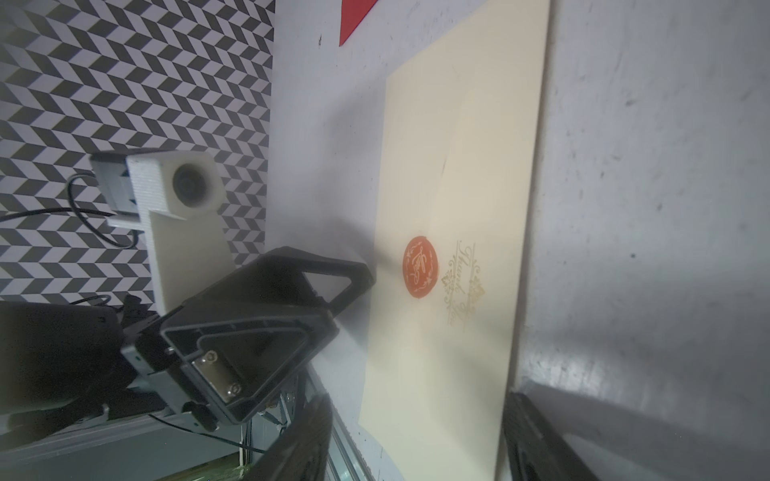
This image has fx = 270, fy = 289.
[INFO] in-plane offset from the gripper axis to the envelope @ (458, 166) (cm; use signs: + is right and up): 2.3, 6.6
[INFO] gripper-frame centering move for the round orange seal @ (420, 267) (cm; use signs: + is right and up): 0.8, 2.0
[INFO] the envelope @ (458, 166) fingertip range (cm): 9.0
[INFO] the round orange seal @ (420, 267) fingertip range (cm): 5.9
